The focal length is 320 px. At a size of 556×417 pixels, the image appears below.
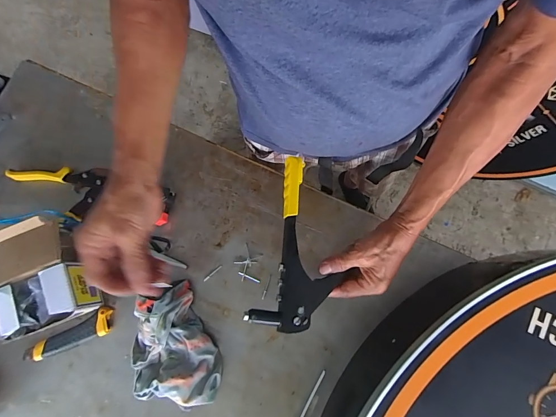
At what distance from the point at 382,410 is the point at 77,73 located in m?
1.683

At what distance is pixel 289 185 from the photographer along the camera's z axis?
446mm

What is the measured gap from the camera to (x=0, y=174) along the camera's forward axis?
57.9cm

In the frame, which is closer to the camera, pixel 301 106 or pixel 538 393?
pixel 301 106

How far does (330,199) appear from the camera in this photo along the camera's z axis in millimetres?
575

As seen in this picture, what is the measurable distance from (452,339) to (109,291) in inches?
15.37

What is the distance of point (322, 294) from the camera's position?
0.420 metres

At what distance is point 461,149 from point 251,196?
331mm

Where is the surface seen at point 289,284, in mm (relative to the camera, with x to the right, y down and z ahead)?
(15, 99, 416)

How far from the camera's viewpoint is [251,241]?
55.8 centimetres

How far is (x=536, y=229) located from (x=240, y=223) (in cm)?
133.5

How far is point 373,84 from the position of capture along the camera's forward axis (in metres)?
0.307

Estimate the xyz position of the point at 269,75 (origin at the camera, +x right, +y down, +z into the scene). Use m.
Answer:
(-0.009, -0.131, 0.315)

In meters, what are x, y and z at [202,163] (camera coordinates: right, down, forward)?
(-0.138, -0.081, 0.581)

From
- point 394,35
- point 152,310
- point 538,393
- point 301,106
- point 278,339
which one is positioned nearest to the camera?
point 394,35

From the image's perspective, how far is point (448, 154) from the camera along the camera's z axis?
0.379 m

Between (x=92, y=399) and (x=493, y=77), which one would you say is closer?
(x=493, y=77)

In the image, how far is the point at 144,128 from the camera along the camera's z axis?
1.167 feet

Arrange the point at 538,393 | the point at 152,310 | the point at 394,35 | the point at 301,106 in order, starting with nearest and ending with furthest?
1. the point at 394,35
2. the point at 301,106
3. the point at 538,393
4. the point at 152,310

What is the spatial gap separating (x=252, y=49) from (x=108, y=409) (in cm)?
57.2

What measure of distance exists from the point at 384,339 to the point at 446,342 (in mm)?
294

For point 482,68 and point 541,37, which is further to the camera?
point 482,68

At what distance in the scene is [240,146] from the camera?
1.411 meters
